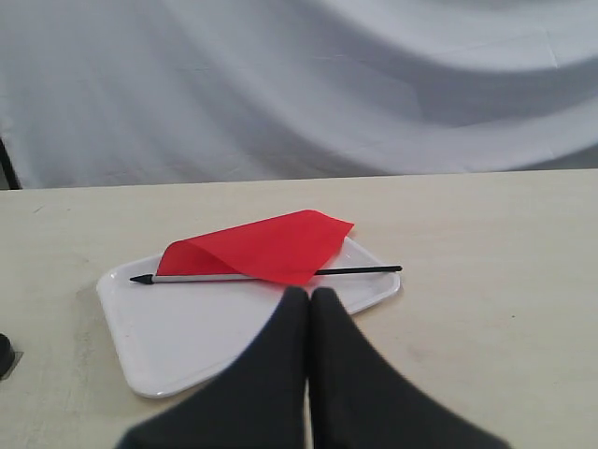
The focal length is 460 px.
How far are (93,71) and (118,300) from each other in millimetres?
906

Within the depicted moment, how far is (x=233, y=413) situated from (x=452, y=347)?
1.220ft

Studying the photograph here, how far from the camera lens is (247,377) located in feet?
0.243

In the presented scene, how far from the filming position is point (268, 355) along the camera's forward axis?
8.2 centimetres

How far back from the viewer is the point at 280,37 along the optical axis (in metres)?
1.170

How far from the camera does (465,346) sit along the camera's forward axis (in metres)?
0.394

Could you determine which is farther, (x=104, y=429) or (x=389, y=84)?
(x=389, y=84)

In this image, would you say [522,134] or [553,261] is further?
[522,134]

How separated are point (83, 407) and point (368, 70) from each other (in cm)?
106.8

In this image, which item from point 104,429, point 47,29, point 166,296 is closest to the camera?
point 104,429

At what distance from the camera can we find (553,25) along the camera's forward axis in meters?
1.189

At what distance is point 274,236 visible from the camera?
538mm

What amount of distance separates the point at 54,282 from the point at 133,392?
20.6 cm

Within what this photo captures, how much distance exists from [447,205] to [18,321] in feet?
1.703

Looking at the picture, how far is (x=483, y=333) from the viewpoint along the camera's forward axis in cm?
40.7

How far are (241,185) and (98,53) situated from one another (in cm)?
69.3

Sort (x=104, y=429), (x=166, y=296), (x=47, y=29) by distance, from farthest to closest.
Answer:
1. (x=47, y=29)
2. (x=166, y=296)
3. (x=104, y=429)

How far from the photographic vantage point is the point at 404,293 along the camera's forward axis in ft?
1.512

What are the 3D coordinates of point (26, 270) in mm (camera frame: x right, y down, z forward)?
(-306, 73, 525)

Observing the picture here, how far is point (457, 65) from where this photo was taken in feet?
4.016

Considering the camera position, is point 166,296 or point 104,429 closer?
point 104,429

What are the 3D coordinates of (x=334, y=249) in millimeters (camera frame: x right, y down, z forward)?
(43, 50, 529)

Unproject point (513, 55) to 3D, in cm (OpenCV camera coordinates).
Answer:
(56.5, -39.4, 121.8)
